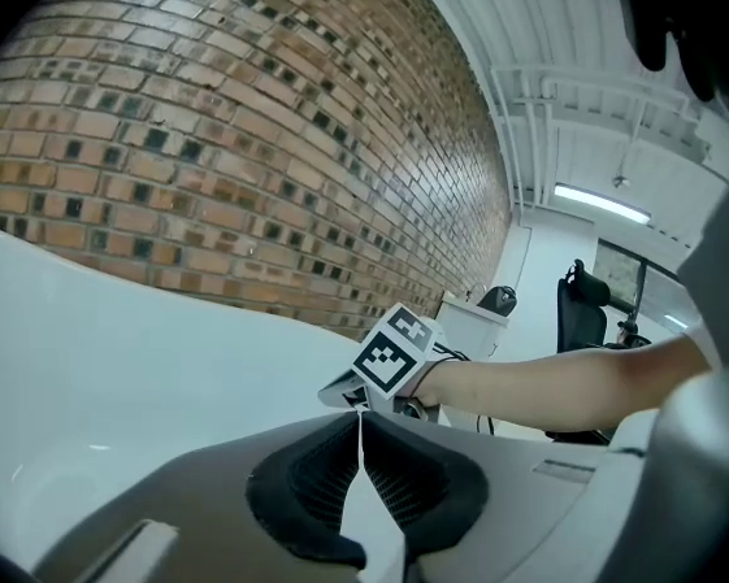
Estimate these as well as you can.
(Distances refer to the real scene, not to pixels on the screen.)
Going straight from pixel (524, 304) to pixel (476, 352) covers 1.953 m.
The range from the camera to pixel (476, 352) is 1.225 m.
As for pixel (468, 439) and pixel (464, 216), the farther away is pixel (464, 216).
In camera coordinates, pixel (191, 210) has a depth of 0.331 m.
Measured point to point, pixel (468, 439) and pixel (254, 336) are 0.533 m apart.
